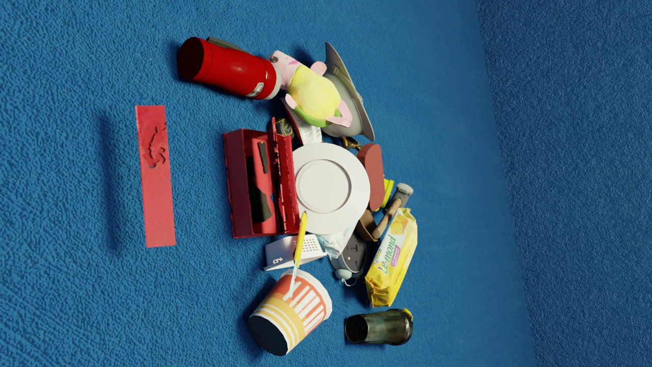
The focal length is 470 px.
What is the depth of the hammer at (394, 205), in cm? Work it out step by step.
Edge pixels: (406, 184), (377, 239)
Physical size parallel to the image plane ≈ 17.0 cm
Apparent size = √((406 − 377)² + (239 − 184)²) = 62 px
Distance from the camera = focal length × physical size / apparent size = 470 × 17.0 / 62 = 128.9 cm
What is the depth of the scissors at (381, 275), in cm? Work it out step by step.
Edge pixels: (380, 244), (384, 306)
Physical size parallel to the image plane ≈ 17.5 cm
Apparent size = √((384 − 380)² + (306 − 244)²) = 62 px
Distance from the camera = focal length × physical size / apparent size = 470 × 17.5 / 62 = 132.7 cm
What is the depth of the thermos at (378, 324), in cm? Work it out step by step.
Edge pixels: (344, 326), (413, 326)
Physical size parallel to the image plane ≈ 17.5 cm
Apparent size = 413 − 344 = 69 px
Distance from the camera = focal length × physical size / apparent size = 470 × 17.5 / 69 = 119.2 cm
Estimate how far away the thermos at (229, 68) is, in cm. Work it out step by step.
Edge pixels: (177, 54), (280, 85)
Physical size parallel to the image plane ≈ 20.6 cm
Apparent size = √((280 − 177)² + (85 − 54)²) = 108 px
Distance from the camera = focal length × physical size / apparent size = 470 × 20.6 / 108 = 89.6 cm
